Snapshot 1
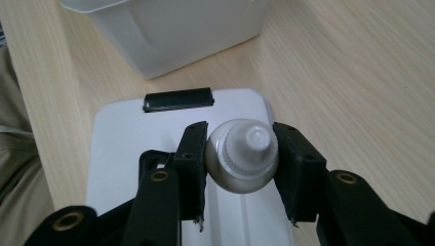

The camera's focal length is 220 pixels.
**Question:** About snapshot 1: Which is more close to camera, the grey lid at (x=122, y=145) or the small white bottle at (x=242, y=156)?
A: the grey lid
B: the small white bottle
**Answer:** B

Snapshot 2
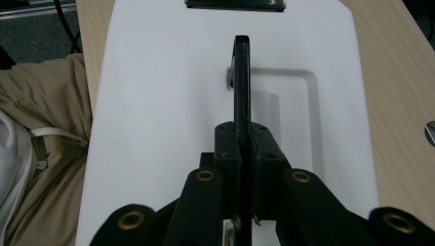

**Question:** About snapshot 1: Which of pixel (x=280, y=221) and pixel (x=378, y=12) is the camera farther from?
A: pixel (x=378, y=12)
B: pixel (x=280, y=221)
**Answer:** A

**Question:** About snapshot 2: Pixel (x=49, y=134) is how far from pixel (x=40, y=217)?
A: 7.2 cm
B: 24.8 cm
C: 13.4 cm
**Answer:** C

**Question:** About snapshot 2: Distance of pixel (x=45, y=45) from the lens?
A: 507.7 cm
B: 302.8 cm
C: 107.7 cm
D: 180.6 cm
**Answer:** C

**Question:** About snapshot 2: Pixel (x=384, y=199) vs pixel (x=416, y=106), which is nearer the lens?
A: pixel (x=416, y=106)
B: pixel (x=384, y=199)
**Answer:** B

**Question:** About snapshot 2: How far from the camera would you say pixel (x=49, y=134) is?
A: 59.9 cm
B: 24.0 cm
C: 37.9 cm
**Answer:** C

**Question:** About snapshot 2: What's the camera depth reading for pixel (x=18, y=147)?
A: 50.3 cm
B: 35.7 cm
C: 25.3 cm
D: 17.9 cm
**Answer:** B

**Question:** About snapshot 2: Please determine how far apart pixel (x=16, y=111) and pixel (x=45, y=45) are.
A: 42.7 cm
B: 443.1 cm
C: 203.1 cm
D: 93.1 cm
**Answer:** D

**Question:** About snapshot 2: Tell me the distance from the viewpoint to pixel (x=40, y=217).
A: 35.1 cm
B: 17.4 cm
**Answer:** A

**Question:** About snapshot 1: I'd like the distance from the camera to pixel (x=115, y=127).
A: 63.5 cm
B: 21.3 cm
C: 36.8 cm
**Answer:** B

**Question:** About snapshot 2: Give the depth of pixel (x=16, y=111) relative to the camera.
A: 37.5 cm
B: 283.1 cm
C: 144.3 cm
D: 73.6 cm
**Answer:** A

